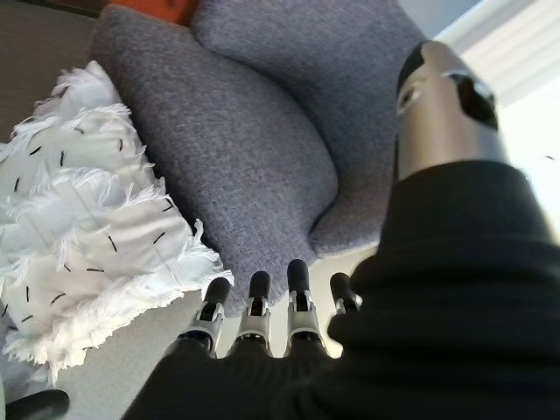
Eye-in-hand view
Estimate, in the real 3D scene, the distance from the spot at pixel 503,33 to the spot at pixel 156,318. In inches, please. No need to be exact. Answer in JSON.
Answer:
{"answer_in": 75}
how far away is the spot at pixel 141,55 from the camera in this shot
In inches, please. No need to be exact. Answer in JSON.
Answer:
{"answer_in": 18}
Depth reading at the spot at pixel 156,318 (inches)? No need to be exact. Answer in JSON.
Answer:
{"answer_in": 26}
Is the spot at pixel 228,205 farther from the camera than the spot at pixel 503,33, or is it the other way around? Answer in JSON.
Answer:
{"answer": "spot at pixel 503,33"}
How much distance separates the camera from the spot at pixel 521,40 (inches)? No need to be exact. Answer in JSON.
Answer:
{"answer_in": 51}
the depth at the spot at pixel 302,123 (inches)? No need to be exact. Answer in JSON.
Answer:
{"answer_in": 32}
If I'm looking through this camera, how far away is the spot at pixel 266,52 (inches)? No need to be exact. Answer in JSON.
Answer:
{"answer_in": 28}
